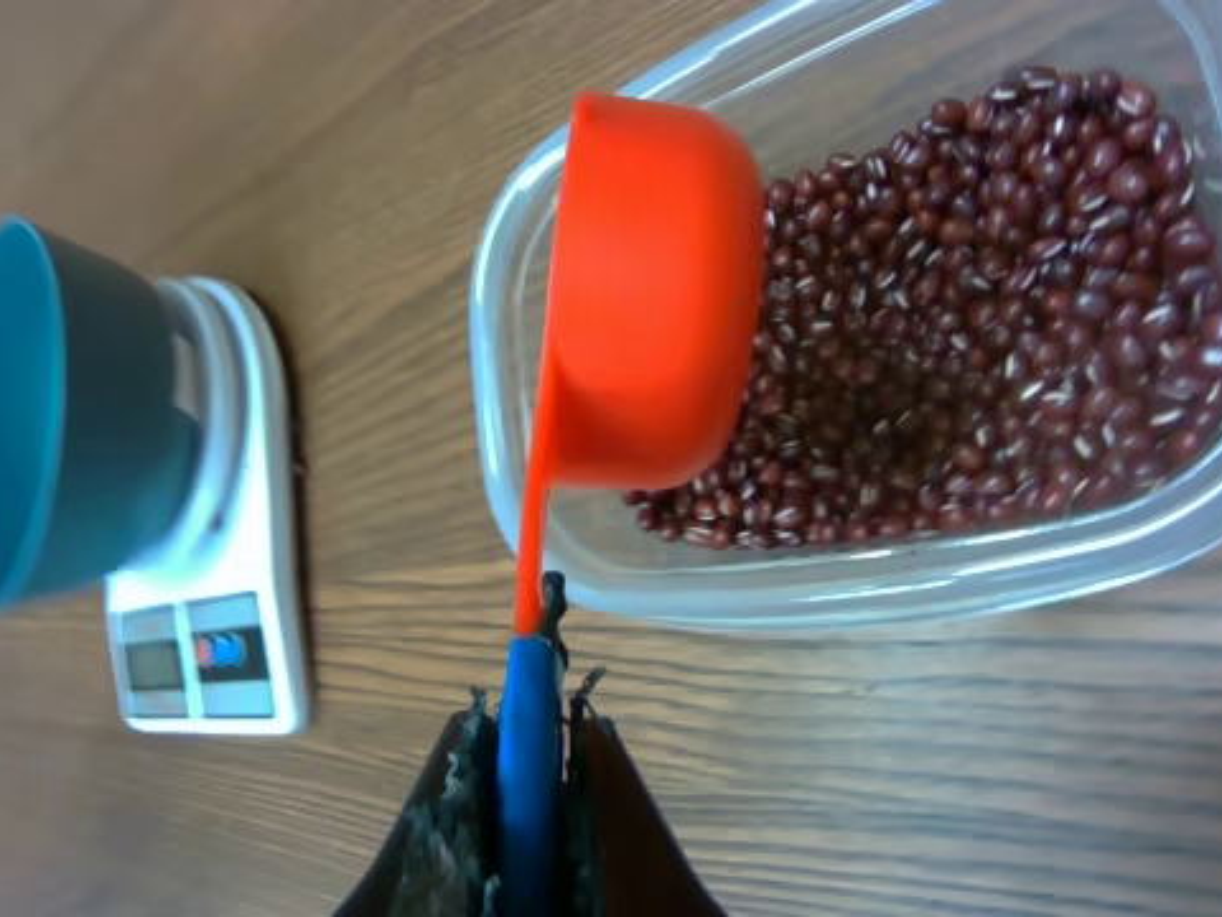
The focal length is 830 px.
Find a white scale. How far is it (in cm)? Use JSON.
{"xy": [204, 635], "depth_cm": 38.3}
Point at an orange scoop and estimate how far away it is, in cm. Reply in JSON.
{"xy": [658, 227], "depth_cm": 11.3}
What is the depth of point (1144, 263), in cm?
15.5
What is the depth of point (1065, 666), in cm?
18.6
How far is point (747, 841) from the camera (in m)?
0.23
